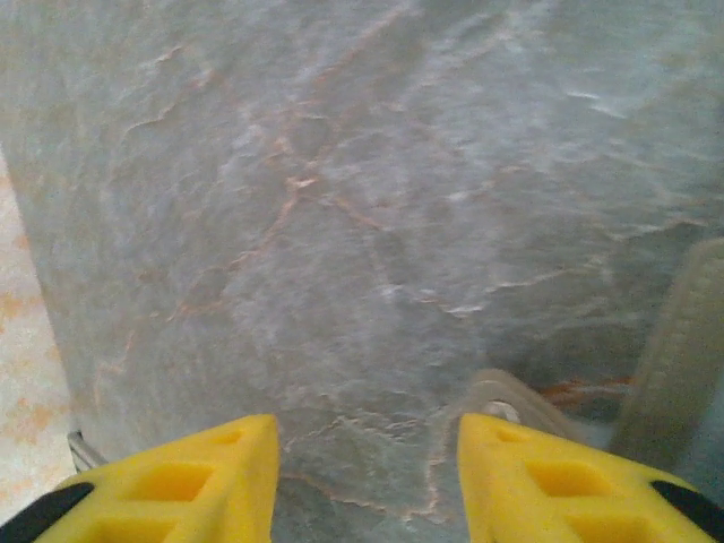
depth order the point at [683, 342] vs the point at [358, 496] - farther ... the point at [358, 496]
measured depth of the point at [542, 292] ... 4.2 inches
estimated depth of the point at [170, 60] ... 7.7 inches
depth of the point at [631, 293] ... 3.7 inches
